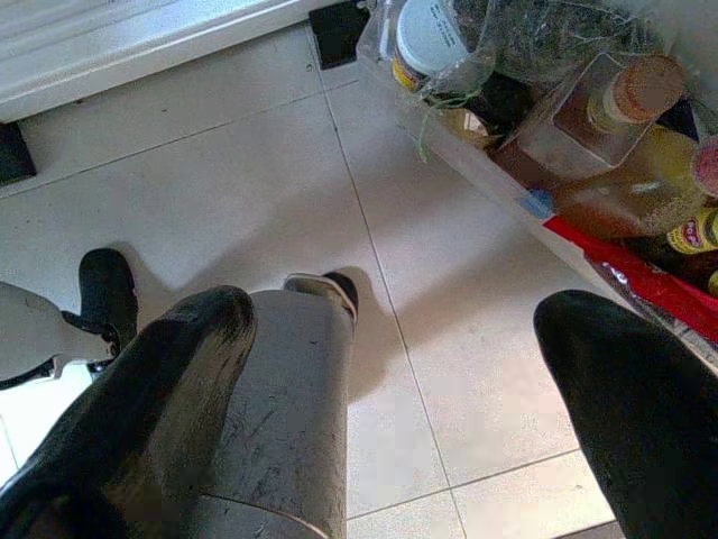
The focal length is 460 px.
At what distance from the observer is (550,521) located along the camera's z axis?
0.636 m

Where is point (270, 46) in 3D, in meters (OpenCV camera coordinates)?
(-0.120, -0.292, 0.607)

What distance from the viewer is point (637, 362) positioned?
0.069 meters

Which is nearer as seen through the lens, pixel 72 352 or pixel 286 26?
pixel 72 352

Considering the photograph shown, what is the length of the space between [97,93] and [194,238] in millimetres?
233

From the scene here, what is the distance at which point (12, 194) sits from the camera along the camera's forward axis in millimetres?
631

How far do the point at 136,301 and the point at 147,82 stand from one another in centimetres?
30.0

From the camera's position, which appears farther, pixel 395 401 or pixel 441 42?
pixel 395 401

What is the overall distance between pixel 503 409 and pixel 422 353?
0.137 m

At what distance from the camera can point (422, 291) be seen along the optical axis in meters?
0.632

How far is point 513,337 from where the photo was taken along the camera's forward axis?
0.631 m

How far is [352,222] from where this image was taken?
62.9cm

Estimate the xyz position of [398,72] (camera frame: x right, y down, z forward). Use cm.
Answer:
(3.1, -15.5, 36.7)

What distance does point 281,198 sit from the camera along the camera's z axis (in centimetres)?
62.8

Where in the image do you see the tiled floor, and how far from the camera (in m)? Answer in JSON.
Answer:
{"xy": [449, 316], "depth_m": 0.633}

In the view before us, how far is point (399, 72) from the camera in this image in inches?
14.45

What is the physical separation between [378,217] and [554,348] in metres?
0.540

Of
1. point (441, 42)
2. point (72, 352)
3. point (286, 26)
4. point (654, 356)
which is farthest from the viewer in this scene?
point (286, 26)
